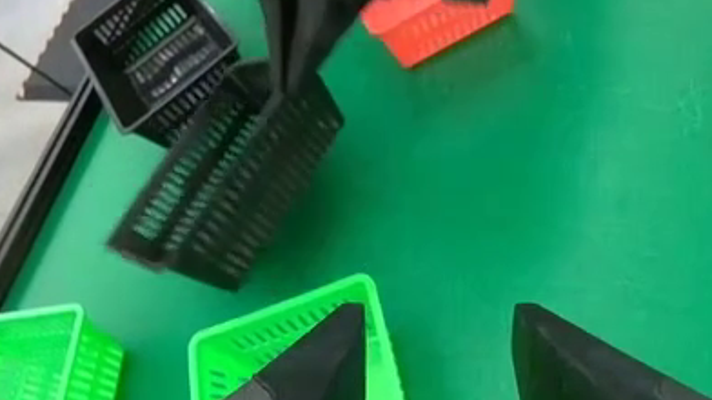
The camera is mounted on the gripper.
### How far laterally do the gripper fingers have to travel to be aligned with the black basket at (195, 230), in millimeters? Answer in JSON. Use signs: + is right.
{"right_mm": -124}

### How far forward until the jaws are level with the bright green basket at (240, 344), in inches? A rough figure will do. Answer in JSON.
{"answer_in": 8}

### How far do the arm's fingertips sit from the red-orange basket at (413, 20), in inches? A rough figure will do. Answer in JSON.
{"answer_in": 13}

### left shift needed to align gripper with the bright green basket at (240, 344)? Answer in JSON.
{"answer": true}

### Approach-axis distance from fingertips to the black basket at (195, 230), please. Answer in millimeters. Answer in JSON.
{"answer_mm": 227}

